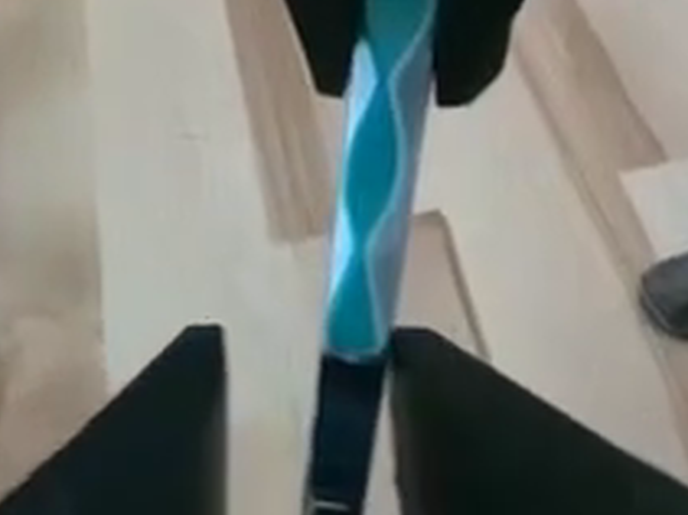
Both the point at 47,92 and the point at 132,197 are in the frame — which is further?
the point at 47,92

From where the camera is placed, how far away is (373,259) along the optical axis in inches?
4.35

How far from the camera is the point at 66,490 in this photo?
2.71 inches

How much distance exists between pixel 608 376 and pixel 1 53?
202 millimetres

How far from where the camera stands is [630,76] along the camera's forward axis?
0.29 m

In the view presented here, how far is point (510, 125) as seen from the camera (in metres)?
0.28

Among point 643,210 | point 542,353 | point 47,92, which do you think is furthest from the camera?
point 47,92

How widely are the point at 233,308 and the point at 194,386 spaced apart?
167 millimetres

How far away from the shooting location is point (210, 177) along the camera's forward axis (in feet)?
0.92

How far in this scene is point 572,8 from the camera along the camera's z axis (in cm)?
30.5

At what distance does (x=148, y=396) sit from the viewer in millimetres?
87

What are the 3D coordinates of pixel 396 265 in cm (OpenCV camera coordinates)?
(0.5, 0.1, 11.2)

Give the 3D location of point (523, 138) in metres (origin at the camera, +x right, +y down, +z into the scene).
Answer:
(0.045, -0.031, 0.279)

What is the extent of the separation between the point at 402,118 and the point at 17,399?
15.9 cm

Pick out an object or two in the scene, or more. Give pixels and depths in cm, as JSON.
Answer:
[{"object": "blue-patterned utensil", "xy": [392, 17], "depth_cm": 12.7}]

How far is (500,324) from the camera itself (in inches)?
9.73

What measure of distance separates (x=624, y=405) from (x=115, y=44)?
7.10 inches
